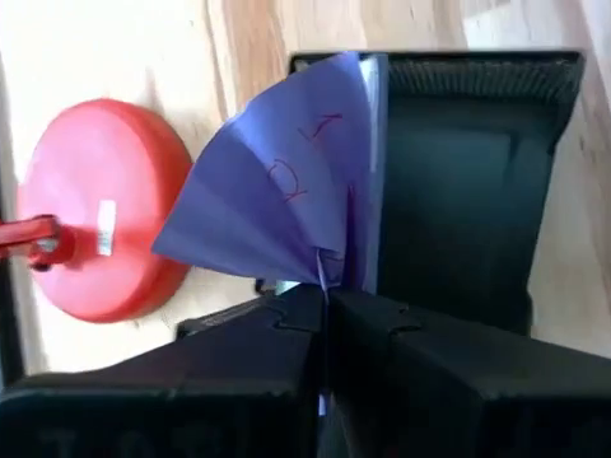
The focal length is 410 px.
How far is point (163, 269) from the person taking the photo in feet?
0.79

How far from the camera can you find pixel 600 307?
0.17m

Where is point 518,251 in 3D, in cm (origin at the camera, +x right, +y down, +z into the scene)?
(9.4, 1.0, 18.4)

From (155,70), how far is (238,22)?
69mm

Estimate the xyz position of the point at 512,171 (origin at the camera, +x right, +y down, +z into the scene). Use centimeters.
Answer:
(9.0, -2.5, 18.4)

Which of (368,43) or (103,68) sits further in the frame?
(103,68)

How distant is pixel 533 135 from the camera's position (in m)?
0.18

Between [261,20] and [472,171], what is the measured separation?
0.15 meters

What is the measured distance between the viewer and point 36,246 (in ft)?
0.71

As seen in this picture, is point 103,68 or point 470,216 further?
point 103,68

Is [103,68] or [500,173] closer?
[500,173]

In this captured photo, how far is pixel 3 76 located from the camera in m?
0.35

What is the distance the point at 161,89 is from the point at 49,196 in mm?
104

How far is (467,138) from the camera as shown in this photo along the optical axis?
7.47 inches

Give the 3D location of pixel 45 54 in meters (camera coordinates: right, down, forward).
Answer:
(-0.211, -0.142, 0.323)

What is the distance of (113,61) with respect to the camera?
291mm

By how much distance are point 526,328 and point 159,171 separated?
0.674ft

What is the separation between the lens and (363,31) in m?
0.22

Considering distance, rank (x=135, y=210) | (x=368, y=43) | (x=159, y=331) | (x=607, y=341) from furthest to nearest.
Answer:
(x=159, y=331) → (x=135, y=210) → (x=368, y=43) → (x=607, y=341)

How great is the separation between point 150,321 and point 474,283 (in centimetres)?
20.5

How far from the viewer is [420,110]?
19.7 centimetres

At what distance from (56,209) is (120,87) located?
3.81 inches

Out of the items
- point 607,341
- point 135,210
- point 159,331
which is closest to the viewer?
point 607,341
